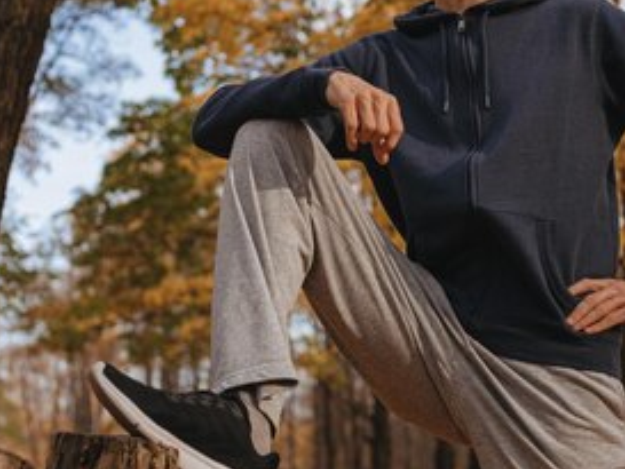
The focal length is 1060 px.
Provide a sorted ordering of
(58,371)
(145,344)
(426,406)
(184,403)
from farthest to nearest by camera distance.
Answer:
1. (58,371)
2. (145,344)
3. (426,406)
4. (184,403)

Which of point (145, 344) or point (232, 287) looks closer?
point (232, 287)

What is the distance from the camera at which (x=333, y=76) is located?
216cm

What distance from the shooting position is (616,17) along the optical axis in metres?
2.44

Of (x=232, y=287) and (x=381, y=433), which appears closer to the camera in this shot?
(x=232, y=287)

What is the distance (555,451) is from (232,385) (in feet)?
2.31

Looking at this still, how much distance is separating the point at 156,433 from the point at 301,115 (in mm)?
704

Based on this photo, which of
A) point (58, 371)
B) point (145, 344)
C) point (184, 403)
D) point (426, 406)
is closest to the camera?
point (184, 403)

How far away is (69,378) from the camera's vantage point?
118ft

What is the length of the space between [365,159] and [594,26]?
640 mm

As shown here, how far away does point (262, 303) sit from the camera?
6.88ft

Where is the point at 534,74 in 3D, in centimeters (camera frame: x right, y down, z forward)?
(51, -37, 240)

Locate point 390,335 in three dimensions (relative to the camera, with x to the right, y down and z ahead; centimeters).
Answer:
(17, 21, 228)

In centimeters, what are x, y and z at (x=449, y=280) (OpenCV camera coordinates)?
(31, 10, 238)

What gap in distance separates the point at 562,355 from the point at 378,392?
1.50 ft

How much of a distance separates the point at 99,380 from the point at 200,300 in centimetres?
1430

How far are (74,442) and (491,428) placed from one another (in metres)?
0.88

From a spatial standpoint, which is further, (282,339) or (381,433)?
(381,433)

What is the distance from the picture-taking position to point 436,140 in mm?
2442

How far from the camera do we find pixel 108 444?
2226 millimetres

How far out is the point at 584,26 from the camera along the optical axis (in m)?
2.46

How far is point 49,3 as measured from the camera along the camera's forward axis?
499 centimetres

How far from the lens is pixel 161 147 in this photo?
17740 millimetres
